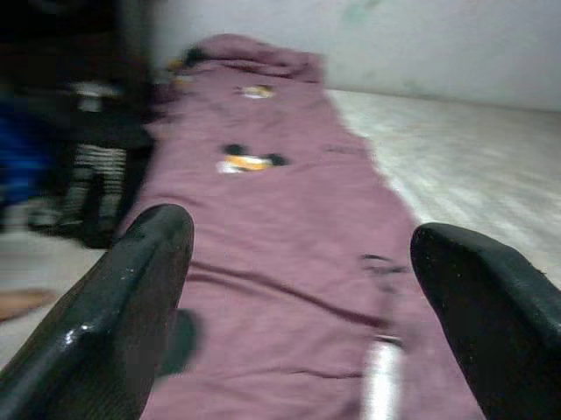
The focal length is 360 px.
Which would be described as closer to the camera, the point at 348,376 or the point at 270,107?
the point at 348,376

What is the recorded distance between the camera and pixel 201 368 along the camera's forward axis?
30.1 cm

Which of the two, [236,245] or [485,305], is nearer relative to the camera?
[485,305]

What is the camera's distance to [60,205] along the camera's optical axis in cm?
100.6

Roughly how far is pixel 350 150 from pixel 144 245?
2.509ft

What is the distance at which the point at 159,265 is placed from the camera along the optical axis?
7.4cm

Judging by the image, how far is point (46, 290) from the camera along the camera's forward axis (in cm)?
87.9

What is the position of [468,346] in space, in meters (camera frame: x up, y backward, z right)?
(-0.030, -0.077, 0.040)

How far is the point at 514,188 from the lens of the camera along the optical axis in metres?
0.798

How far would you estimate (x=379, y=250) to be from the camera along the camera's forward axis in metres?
0.486

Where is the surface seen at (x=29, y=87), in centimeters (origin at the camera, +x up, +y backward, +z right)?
(30.7, -90.2, -64.2)

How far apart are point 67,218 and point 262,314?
846 millimetres

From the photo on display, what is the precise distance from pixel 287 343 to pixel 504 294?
11.44 inches

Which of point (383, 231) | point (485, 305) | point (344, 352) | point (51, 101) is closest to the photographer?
point (485, 305)

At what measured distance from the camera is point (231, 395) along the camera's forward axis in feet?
0.909

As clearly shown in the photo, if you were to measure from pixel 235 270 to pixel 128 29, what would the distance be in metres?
0.821

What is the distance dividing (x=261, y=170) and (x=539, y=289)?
2.023 feet

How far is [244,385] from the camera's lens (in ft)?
0.943

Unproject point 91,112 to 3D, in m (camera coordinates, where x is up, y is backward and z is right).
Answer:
(0.264, -0.974, -0.523)

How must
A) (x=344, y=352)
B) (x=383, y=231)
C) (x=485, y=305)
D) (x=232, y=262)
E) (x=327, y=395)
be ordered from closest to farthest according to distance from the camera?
1. (x=485, y=305)
2. (x=327, y=395)
3. (x=344, y=352)
4. (x=232, y=262)
5. (x=383, y=231)

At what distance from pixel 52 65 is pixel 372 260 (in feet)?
2.992

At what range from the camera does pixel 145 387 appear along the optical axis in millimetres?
71

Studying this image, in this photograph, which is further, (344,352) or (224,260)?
(224,260)
